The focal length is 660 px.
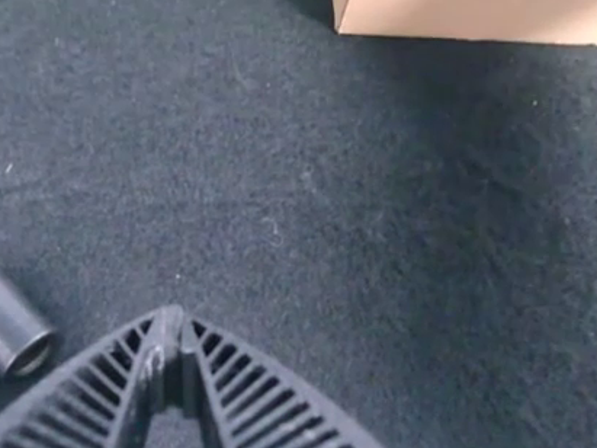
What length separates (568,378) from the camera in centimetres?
18.5

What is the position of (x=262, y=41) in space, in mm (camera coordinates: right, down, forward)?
(-12, -60, 217)

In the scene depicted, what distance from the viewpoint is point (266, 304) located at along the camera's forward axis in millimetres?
178

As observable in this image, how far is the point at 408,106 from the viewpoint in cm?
21.5

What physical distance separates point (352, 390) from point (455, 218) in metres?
0.061

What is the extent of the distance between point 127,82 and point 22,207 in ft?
0.169

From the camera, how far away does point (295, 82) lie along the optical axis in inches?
8.33

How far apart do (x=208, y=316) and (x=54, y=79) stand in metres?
0.088

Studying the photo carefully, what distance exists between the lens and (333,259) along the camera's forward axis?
0.187 m

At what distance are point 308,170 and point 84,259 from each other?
70mm

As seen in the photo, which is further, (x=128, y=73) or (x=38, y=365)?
(x=128, y=73)

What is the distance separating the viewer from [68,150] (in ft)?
0.612

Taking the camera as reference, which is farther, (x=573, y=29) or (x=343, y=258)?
(x=573, y=29)

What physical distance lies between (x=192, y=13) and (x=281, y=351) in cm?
11.6

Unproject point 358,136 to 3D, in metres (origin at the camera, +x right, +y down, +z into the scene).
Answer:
(0.018, -0.027, 0.207)

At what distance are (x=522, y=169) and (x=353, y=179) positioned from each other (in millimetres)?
54

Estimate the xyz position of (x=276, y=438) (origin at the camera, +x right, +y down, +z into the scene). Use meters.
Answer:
(-0.003, 0.030, 0.092)

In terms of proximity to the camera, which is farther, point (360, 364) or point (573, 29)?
point (573, 29)

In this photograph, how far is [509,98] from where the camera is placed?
22.4 cm

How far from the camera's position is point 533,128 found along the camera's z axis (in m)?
0.220

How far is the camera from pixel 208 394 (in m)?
0.100
